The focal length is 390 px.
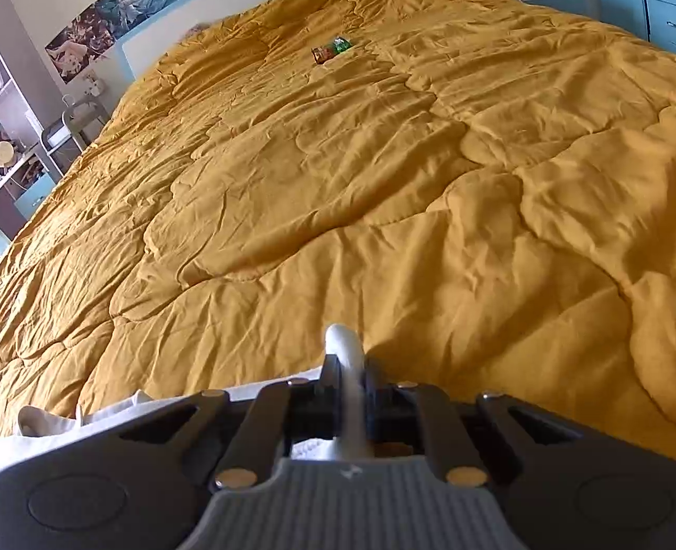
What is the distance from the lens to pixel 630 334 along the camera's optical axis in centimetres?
12.6

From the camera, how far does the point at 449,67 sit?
17.15 inches

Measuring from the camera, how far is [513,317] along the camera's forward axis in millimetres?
157

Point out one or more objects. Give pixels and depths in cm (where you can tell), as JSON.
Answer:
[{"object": "quilt", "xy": [410, 181], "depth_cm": 27.1}, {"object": "white garment", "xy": [342, 338]}]

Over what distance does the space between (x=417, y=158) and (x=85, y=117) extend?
1.830 metres

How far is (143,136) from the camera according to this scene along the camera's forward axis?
106.4cm

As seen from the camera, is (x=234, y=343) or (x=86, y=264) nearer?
(x=234, y=343)

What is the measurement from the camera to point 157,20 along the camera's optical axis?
1410mm

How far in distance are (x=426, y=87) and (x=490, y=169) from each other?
0.775ft

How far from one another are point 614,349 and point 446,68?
16.89 inches

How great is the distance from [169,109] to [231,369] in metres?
1.282

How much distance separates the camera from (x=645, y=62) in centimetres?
30.4

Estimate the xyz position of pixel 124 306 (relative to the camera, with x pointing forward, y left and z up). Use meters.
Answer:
(0.316, 0.192, -0.029)

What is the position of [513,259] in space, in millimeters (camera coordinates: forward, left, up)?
(180, -86, 7)

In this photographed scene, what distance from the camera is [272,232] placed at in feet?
0.956

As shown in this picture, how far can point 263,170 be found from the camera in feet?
1.253

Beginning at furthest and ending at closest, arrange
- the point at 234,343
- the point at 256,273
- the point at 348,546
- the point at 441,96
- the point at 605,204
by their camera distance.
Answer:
the point at 441,96 > the point at 256,273 > the point at 234,343 > the point at 605,204 > the point at 348,546

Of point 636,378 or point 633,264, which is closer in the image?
point 636,378
